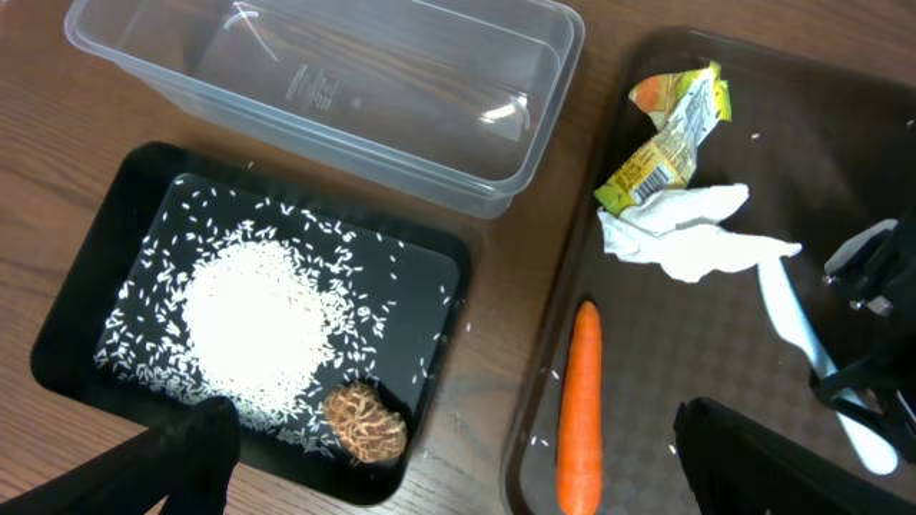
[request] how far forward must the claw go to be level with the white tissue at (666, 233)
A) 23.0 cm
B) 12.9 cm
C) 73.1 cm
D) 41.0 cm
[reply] A)
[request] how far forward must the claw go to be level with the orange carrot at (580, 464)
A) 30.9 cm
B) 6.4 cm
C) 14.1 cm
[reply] C)
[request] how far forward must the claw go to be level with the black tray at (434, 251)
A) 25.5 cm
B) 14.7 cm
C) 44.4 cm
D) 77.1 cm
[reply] A)
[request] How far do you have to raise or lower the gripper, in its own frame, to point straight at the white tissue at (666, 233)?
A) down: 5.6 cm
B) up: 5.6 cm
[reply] A)
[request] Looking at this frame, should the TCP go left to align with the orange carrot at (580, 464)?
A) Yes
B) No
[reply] B)
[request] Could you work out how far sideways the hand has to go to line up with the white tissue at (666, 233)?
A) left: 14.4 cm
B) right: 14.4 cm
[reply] B)
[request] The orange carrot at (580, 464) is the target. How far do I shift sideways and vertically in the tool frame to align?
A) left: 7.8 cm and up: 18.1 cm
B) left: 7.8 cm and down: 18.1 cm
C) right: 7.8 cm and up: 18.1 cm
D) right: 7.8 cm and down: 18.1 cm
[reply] D)
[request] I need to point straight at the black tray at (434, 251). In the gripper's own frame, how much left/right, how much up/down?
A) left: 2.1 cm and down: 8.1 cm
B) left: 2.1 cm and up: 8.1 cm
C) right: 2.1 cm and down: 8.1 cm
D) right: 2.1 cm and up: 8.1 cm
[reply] A)
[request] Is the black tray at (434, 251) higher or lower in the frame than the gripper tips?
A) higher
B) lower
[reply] A)
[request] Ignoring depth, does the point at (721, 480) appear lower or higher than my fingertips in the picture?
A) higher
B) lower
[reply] B)
